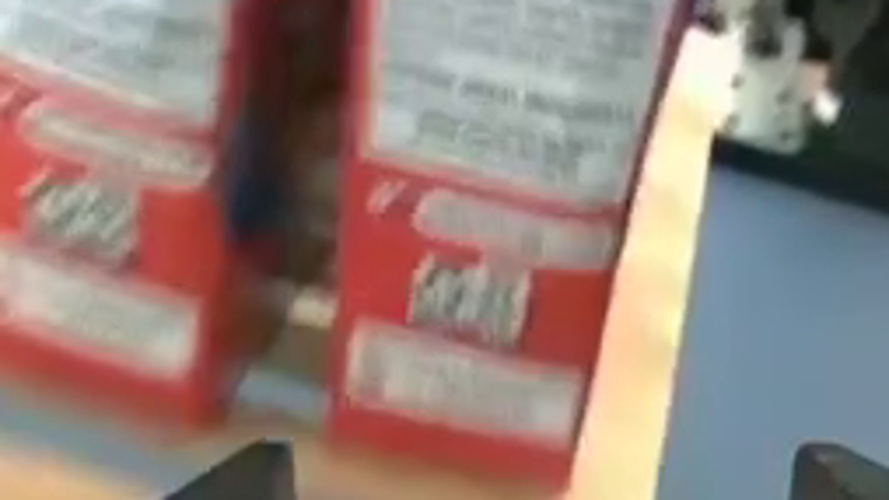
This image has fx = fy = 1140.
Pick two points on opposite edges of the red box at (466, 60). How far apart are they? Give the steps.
True size ~ 4.0 cm
Endpoints: (351, 53), (665, 73)
Apparent size = sqrt((665 - 351)**2 + (73 - 53)**2) = 315 px
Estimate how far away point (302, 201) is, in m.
0.182
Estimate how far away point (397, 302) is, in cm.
16.8
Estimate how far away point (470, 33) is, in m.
0.140
